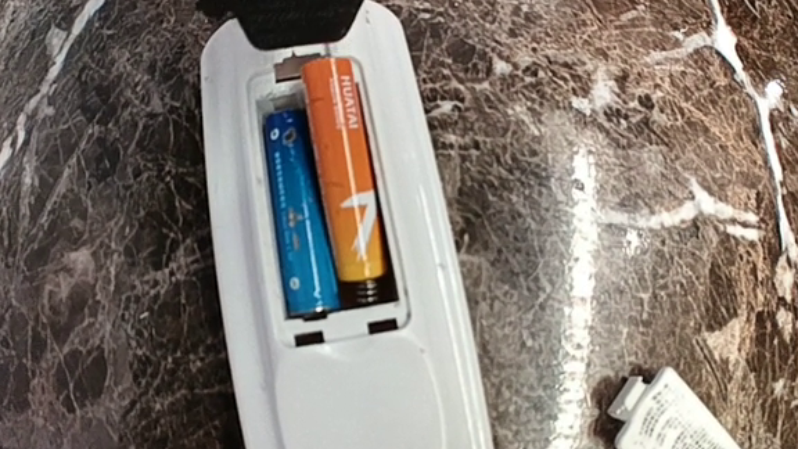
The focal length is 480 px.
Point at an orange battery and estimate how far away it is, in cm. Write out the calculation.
Position in the image: (349, 175)
Endpoints: (326, 58), (363, 282)
Size in pixels = √((363 − 326)² + (282 − 58)²) = 227 px
Actual size ≈ 4.3 cm
Depth = focal length × actual size / size in pixels = 480 × 4.3 / 227 = 9.1 cm
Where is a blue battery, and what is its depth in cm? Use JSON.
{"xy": [298, 232], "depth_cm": 8.8}
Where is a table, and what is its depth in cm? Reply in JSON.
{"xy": [637, 106], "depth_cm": 12.0}
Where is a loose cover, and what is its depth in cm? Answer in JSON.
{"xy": [682, 448], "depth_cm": 9.5}
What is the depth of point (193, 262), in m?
0.107
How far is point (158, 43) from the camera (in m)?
0.119
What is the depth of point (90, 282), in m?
0.104
